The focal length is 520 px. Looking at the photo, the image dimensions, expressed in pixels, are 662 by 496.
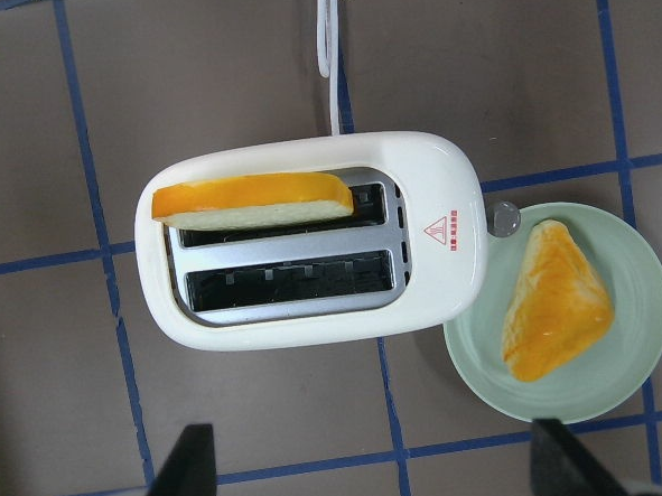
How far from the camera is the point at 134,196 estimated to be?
19.10 inches

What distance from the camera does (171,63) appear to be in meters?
0.471

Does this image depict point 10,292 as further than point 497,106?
Yes

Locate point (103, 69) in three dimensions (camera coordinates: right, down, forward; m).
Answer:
(-0.209, -0.163, 0.473)

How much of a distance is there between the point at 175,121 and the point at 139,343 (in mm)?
214

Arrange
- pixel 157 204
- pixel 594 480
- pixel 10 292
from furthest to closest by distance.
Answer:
pixel 10 292 > pixel 157 204 > pixel 594 480

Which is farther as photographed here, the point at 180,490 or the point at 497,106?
the point at 497,106

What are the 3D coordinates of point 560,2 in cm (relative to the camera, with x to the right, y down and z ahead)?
(20.4, -21.8, 45.3)

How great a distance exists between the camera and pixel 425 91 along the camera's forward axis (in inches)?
18.34

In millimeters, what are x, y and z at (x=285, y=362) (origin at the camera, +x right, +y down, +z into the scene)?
(-44, 109, 497)

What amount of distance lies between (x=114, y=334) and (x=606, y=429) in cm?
47.9

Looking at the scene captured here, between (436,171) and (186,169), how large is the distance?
0.505 ft

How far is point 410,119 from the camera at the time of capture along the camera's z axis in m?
0.469

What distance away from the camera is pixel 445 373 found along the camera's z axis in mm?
492

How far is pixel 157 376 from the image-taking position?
19.89 inches

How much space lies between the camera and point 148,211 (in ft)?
1.064

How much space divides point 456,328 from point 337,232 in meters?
0.204

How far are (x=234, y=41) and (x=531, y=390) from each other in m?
0.421

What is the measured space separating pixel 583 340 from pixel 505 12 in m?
0.296

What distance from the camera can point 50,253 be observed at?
49.5cm

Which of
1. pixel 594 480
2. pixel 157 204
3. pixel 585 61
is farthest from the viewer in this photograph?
pixel 585 61

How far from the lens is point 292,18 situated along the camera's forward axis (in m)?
0.463

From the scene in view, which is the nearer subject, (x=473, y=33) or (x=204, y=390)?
(x=473, y=33)
